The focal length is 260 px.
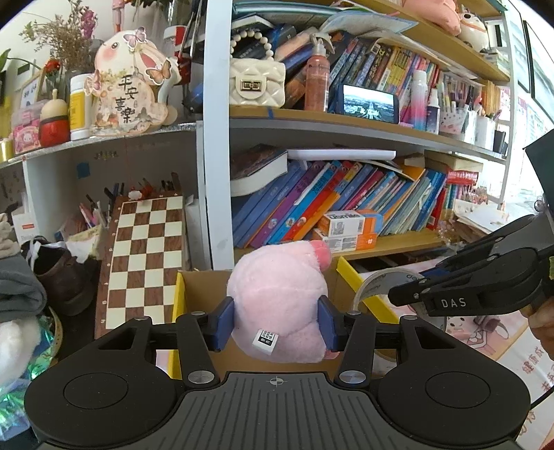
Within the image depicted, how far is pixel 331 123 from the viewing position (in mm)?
490

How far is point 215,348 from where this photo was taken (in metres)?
0.097

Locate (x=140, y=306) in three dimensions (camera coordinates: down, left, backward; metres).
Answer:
(0.098, 0.200, -0.329)

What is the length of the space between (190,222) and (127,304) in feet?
0.705

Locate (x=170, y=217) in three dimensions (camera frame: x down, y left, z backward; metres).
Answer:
(-0.039, 0.192, -0.434)

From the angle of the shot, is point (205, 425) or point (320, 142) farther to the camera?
point (320, 142)

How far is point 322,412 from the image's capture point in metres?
0.048

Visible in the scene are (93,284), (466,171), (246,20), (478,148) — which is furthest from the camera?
(466,171)

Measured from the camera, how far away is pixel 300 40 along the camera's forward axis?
14.85 inches

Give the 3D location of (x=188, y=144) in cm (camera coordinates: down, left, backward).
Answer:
(-24.8, 23.7, -62.1)

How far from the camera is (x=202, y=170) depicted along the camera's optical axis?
0.398 metres

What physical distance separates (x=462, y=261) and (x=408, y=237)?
51.5 cm

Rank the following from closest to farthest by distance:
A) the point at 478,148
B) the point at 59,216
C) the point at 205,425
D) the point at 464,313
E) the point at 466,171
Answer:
1. the point at 205,425
2. the point at 464,313
3. the point at 59,216
4. the point at 478,148
5. the point at 466,171

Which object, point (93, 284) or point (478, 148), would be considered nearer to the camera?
point (93, 284)

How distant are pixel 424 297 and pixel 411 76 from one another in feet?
1.981

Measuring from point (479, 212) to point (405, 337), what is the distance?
2.662 feet

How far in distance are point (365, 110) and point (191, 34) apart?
0.377 metres

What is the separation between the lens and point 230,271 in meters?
0.342

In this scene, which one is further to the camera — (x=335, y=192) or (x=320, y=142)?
(x=320, y=142)

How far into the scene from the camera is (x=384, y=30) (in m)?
0.378

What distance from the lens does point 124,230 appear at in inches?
15.84

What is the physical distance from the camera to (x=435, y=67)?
488 mm

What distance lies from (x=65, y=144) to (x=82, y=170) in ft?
0.867
